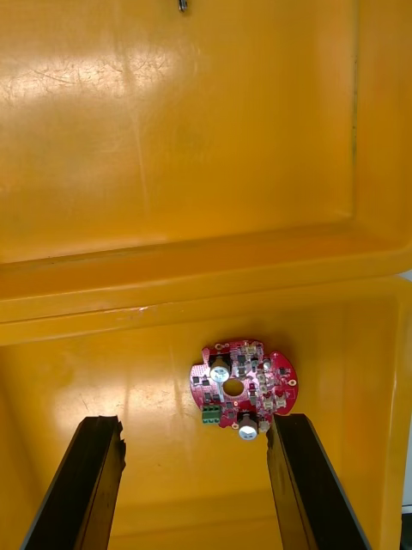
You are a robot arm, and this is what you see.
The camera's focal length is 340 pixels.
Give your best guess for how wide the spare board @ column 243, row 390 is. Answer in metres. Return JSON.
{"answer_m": 0.092}

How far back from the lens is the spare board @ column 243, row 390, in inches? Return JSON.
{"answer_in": 11.4}

